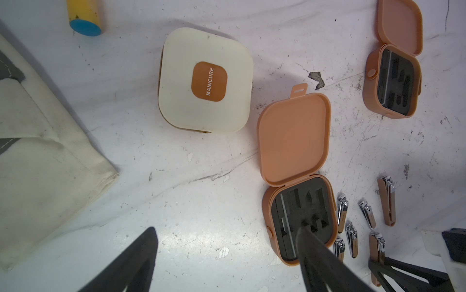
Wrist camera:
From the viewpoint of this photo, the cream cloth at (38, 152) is 17 centimetres away.
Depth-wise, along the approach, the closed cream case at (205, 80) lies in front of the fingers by 14 centimetres.
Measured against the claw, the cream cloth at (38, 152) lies left.
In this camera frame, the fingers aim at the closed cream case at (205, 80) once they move up.
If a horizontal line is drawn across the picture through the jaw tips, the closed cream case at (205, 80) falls above it.
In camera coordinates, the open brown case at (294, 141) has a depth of 22 centimetres.
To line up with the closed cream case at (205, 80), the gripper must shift left.
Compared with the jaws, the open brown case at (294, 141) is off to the right.
